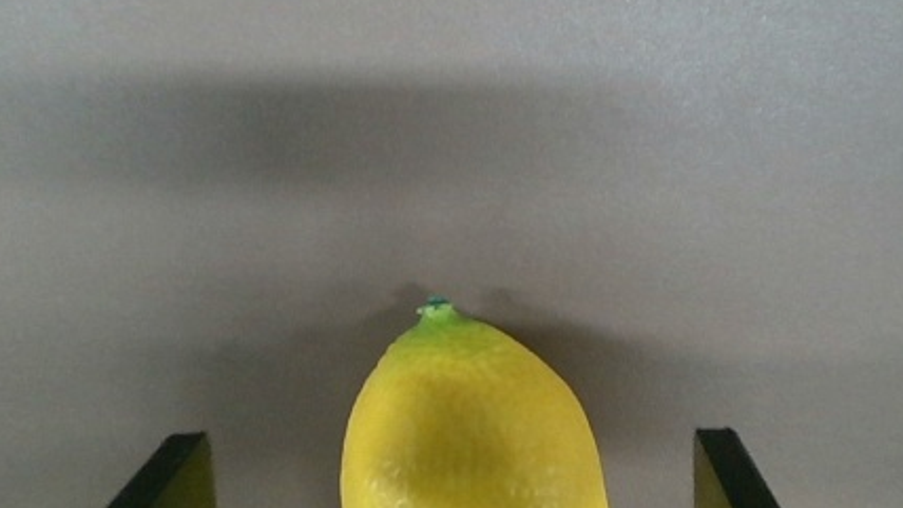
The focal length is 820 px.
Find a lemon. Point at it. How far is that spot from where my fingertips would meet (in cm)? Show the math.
Where the fingertips would meet: pixel (455, 441), depth ≈ 16.4 cm
Lemon: pixel (473, 498), depth ≈ 16.9 cm
Ahead = object depth - fingertip depth = 16.9 - 16.4 = 0.5 cm
Right of the fingertips ≈ 0.3 cm
Down from the fingertips ≈ 1.4 cm
Total distance = √(ahead² + right² + down²) = √(0.5² + 0.3² + 1.4²) = 1.5 cm
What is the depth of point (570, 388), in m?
0.220
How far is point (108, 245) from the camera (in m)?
0.223
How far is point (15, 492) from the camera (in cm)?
23.1
